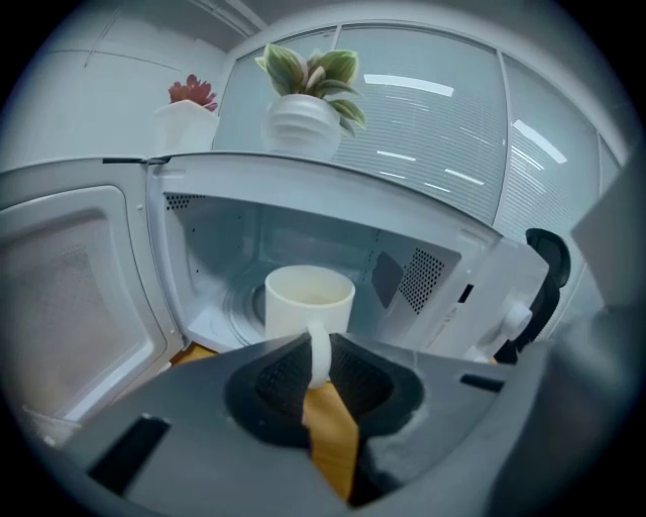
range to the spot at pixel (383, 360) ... 6.3 cm.
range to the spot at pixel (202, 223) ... 17.1 cm.
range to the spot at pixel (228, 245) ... 27.4 cm.
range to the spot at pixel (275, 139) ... 8.4 cm.
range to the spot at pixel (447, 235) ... 10.0 cm.
